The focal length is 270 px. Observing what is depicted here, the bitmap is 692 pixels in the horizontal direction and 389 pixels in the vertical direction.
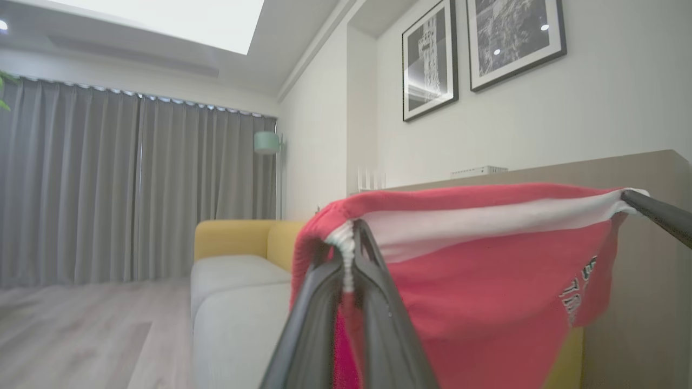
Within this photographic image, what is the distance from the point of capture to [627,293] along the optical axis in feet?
2.045

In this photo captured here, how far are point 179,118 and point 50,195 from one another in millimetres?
1469

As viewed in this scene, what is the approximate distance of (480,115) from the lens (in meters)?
1.316

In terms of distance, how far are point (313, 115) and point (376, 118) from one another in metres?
0.699

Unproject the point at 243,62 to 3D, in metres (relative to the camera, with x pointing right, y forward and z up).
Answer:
(-1.112, 2.826, 1.571)

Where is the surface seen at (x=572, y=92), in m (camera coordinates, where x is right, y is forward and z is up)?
(0.867, 0.978, 0.440)

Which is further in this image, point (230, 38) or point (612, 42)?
point (230, 38)

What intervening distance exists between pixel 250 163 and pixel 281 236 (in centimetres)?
171.2

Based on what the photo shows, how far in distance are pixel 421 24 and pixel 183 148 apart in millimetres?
2834

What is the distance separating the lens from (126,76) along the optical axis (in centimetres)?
277.8

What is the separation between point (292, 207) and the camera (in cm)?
293.8

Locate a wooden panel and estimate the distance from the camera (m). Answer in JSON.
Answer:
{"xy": [638, 302], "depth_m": 0.603}

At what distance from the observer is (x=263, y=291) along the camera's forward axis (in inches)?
47.62

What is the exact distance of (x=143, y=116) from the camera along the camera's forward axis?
289.6 cm

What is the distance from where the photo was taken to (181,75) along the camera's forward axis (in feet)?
10.017

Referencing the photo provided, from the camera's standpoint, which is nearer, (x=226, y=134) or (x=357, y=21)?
(x=357, y=21)

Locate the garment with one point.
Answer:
(486, 270)

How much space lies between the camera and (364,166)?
6.444 feet

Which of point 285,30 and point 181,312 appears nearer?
point 181,312
